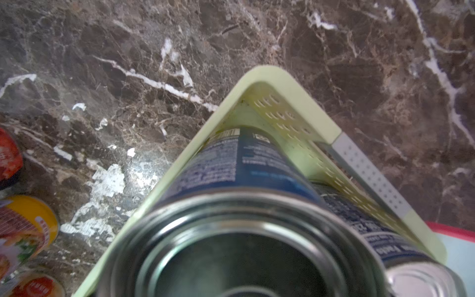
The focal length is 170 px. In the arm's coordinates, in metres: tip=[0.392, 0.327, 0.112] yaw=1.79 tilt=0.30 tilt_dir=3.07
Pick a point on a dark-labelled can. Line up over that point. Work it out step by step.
Dark-labelled can: at (419, 277)
Going straight down, the gripper lands at: (229, 179)
Gap right in the image: about 0.101 m
Gap up in the image: about -0.015 m
Image right, in the arm's axes = (cos(yaw), sin(yaw)) = (cos(1.79), sin(1.79)) = (-0.217, 0.976)
Image up, in the arm's axes = (-sin(yaw), cos(yaw)) = (-0.976, -0.217)
Move = gap right * image right + gap up * image up = 0.101 * (-0.217, 0.976) + (-0.015) * (-0.976, -0.217) = (-0.007, 0.102) m
Target = tip + move = (0.392, 0.327) + (-0.007, 0.102) = (0.385, 0.429) m
Length of the move = sqrt((-0.007)^2 + 0.102^2) = 0.102 m
Lined up already (within 0.02 m)? 0.102 >= 0.02, so no
